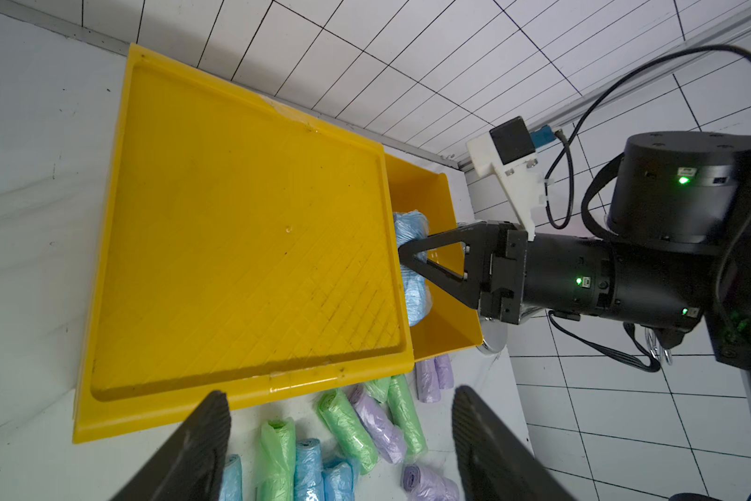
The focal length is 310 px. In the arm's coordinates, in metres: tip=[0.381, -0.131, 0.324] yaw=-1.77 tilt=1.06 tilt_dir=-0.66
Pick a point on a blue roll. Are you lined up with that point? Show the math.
Blue roll: at (307, 478)
Where the gripper would land if lowered vertically: (142, 383)
Error right in the picture ≈ 0.180 m
Error up in the picture ≈ -0.091 m
Picture right, in the arm's axes = (cos(yaw), sin(yaw)) = (cos(-1.77), sin(-1.77)) = (-0.198, -0.980)
Picture up, in the arm's axes = (-sin(yaw), cos(yaw)) = (0.980, -0.198)
Move = error right × picture right + error up × picture up = 0.180 × (-0.198, -0.980) + (-0.091) × (0.980, -0.198) = (-0.125, -0.158) m
New position = tip + move = (0.381, -0.131) + (-0.125, -0.158) = (0.256, -0.289) m
Distance to move = √((-0.125)² + (-0.158)²) = 0.201 m
Lined up (within 0.02 m)? 0.201 ≥ 0.02, so no
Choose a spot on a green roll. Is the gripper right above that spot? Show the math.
Green roll: at (338, 416)
Where the gripper would land if lowered vertically: (142, 383)
Error right in the picture ≈ 0.226 m
Error up in the picture ≈ -0.036 m
Picture right, in the arm's axes = (cos(yaw), sin(yaw)) = (cos(-1.77), sin(-1.77)) = (-0.198, -0.980)
Picture up, in the arm's axes = (-sin(yaw), cos(yaw)) = (0.980, -0.198)
Move = error right × picture right + error up × picture up = 0.226 × (-0.198, -0.980) + (-0.036) × (0.980, -0.198) = (-0.080, -0.214) m
New position = tip + move = (0.381, -0.131) + (-0.080, -0.214) = (0.301, -0.345) m
Distance to move = √((-0.080)² + (-0.214)²) = 0.228 m
Lined up (within 0.02 m)? 0.228 ≥ 0.02, so no
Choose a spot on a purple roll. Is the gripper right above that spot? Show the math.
Purple roll: at (388, 437)
Where the gripper would land if lowered vertically: (142, 383)
Error right in the picture ≈ 0.313 m
Error up in the picture ≈ -0.065 m
Picture right, in the arm's axes = (cos(yaw), sin(yaw)) = (cos(-1.77), sin(-1.77)) = (-0.198, -0.980)
Picture up, in the arm's axes = (-sin(yaw), cos(yaw)) = (0.980, -0.198)
Move = error right × picture right + error up × picture up = 0.313 × (-0.198, -0.980) + (-0.065) × (0.980, -0.198) = (-0.126, -0.294) m
New position = tip + move = (0.381, -0.131) + (-0.126, -0.294) = (0.255, -0.425) m
Distance to move = √((-0.126)² + (-0.294)²) = 0.320 m
Lined up (within 0.02 m)? 0.320 ≥ 0.02, so no
